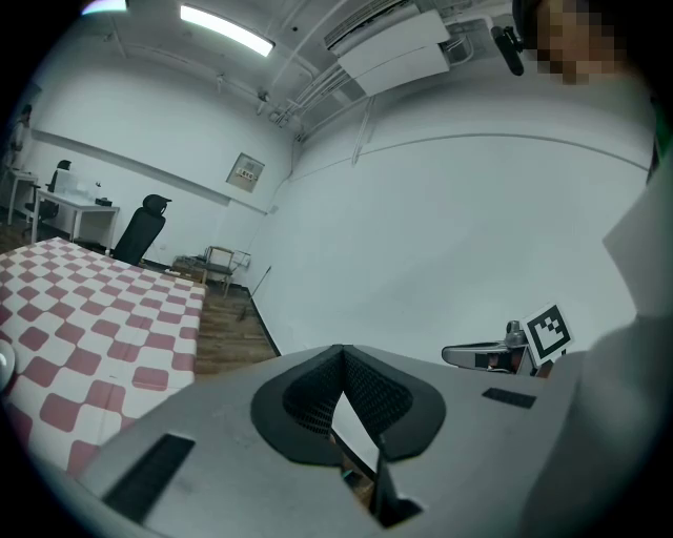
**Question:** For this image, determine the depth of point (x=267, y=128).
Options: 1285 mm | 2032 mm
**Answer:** 2032 mm

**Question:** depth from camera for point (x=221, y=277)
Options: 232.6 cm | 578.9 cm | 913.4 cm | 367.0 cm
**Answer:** 232.6 cm

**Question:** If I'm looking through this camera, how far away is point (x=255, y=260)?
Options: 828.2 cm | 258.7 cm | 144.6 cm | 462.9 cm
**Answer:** 258.7 cm

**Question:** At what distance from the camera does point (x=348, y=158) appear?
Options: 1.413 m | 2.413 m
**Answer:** 1.413 m

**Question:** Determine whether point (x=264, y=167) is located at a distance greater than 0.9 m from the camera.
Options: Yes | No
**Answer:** Yes

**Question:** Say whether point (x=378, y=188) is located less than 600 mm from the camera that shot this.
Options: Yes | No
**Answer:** No

